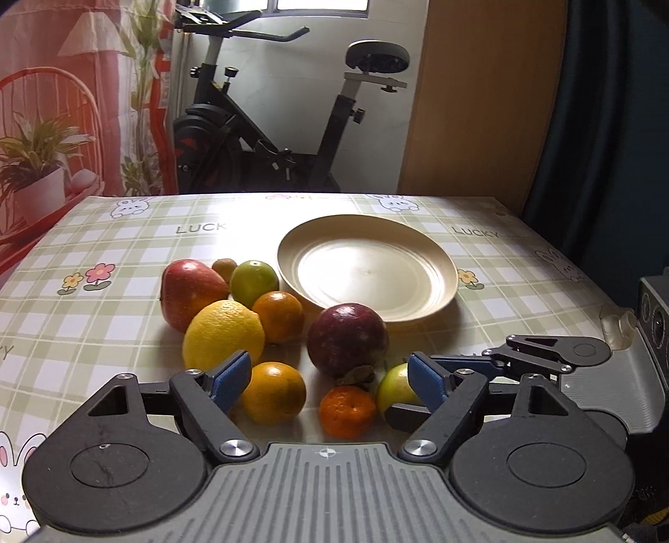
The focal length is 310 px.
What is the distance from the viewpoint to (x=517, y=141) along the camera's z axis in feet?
1.814

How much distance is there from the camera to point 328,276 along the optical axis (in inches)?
13.03

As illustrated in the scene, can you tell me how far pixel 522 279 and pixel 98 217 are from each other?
0.657 metres

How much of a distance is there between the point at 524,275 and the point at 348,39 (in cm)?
116.6

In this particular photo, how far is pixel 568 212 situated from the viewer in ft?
1.654

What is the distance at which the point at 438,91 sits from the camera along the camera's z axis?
0.553 m

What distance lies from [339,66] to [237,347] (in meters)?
1.294

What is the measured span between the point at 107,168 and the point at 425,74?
80.9 cm

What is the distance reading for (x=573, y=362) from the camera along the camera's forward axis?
0.501ft

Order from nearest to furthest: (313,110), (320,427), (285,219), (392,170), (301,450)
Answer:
(301,450), (320,427), (285,219), (313,110), (392,170)

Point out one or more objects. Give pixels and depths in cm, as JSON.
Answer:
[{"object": "red apple", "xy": [190, 293], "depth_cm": 22.3}, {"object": "small mandarin", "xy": [347, 412], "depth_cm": 18.4}, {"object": "dark purple fruit", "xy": [347, 338], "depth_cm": 20.2}, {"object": "wooden panel", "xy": [481, 105], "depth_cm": 53.8}, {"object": "lemon", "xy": [224, 334], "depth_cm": 19.5}, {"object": "cream plate", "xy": [435, 288], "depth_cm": 32.2}]

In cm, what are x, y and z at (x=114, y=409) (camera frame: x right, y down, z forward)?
(-6.8, 4.1, 7.7)

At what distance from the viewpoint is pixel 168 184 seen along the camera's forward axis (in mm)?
1076

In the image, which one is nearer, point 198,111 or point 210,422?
point 210,422

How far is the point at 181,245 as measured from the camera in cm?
36.2

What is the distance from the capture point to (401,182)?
0.707 metres

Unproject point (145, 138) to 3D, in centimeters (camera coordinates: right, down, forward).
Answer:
(-62.7, -49.2, 86.0)

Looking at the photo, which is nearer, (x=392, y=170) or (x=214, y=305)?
(x=214, y=305)
